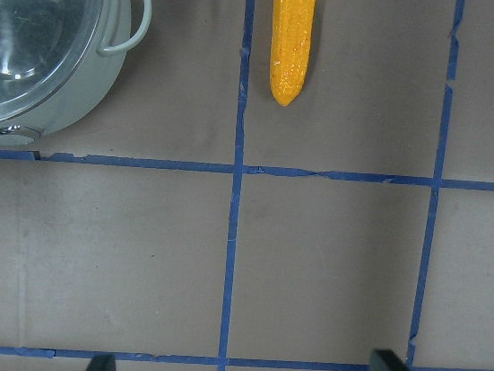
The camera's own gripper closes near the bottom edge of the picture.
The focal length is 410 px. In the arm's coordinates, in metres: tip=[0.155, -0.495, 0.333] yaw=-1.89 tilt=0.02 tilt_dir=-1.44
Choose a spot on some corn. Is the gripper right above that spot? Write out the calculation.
Corn: pixel (293, 11)
Where the gripper would land: (214, 237)
Error right in the picture ≈ 0.082 m
Error up in the picture ≈ 0.239 m
Picture right, in the arm's axes = (cos(yaw), sin(yaw)) = (cos(-1.89), sin(-1.89)) = (-0.314, -0.949)
Picture up, in the arm's axes = (-sin(yaw), cos(yaw)) = (0.949, -0.314)
Move = error right · picture right + error up · picture up = 0.082 · (-0.314, -0.949) + 0.239 · (0.949, -0.314) = (0.201, -0.153) m
Target = tip + move = (0.155, -0.495) + (0.201, -0.153) = (0.356, -0.648) m
Distance to move = √(0.201² + (-0.153)²) = 0.253 m
Lined up (within 0.02 m)? 0.253 ≥ 0.02, so no
